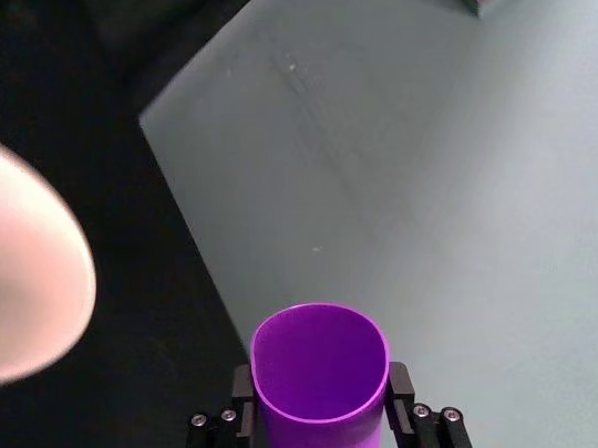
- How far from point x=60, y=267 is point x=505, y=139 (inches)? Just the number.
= 25
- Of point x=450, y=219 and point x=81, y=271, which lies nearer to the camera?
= point x=81, y=271
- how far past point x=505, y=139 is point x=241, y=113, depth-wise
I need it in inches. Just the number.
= 7
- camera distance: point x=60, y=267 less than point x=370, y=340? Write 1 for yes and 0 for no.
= 0
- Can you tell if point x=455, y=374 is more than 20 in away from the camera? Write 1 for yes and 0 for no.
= 1
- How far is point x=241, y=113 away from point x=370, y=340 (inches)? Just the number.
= 29
